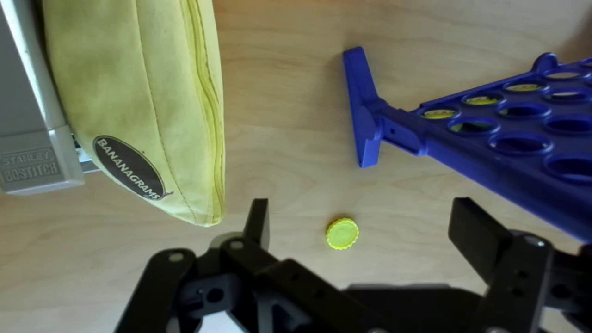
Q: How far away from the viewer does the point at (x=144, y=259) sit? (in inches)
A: 10.9in.
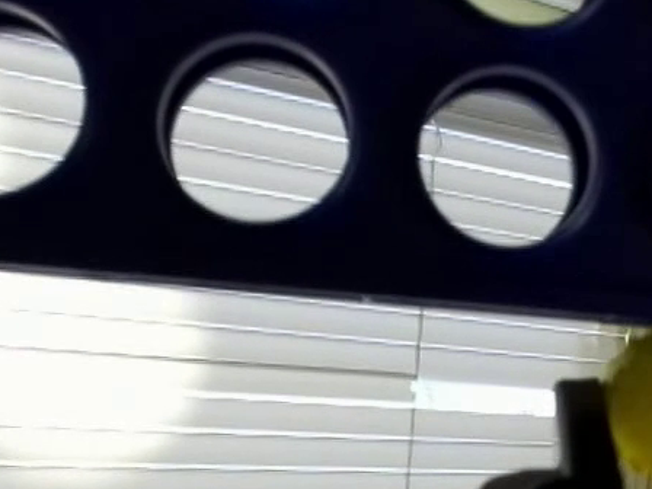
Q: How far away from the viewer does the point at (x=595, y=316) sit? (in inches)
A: 6.2in.
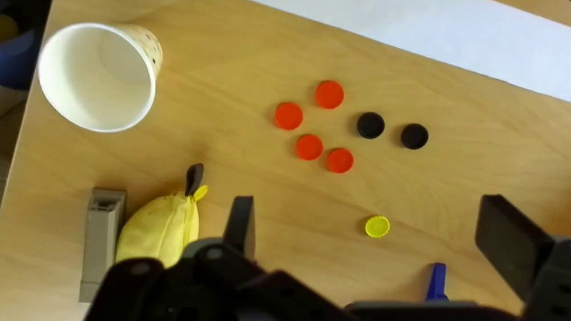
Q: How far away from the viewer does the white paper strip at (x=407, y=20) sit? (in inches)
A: 17.4in.
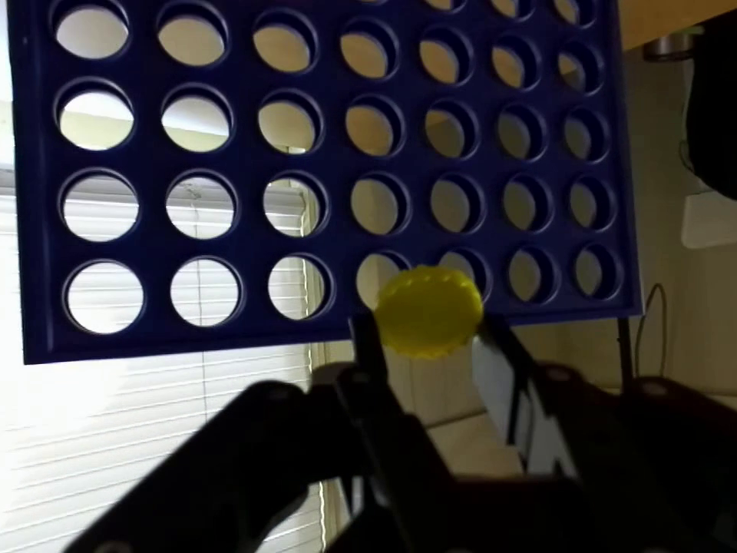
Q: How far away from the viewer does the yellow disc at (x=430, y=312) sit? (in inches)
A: 6.5in.
